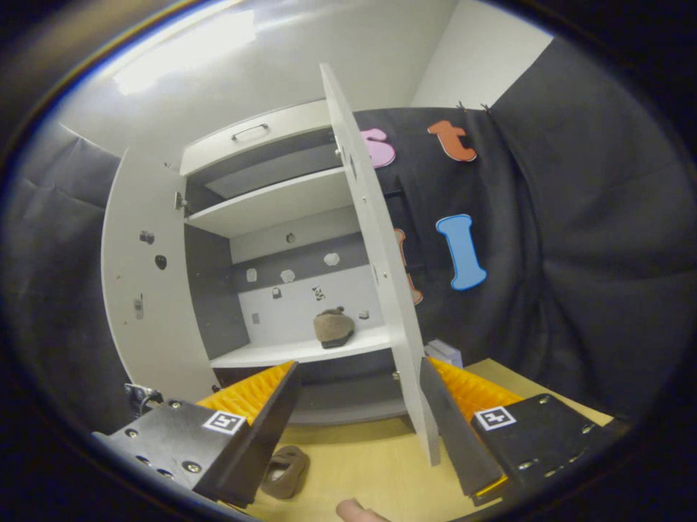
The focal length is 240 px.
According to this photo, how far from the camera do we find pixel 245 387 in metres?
0.100

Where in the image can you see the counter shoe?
(284, 472)

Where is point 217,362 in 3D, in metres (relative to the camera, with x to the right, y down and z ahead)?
(-0.332, 0.286, 0.464)

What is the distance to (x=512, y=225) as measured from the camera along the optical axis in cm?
78.7

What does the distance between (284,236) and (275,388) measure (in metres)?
0.714

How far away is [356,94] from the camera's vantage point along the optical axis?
1.685 metres

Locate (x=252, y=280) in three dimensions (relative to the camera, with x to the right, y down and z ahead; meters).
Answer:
(-0.334, 0.077, 0.756)

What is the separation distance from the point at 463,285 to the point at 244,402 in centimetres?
87.1

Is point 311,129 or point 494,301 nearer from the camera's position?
point 311,129

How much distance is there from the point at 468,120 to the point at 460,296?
99.9 centimetres

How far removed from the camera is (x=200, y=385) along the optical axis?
15.36 inches

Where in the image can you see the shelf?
(270, 355)

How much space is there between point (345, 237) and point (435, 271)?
1.181 ft

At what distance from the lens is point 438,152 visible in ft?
2.809

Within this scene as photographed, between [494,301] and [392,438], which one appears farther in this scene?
[494,301]

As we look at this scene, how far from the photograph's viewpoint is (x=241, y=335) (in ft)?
2.237

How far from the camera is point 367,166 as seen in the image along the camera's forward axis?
22.5 centimetres

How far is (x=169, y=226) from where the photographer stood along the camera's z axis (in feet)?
1.501

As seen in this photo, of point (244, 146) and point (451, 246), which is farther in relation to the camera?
point (451, 246)

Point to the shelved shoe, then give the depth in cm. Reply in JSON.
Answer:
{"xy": [333, 328], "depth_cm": 51.2}
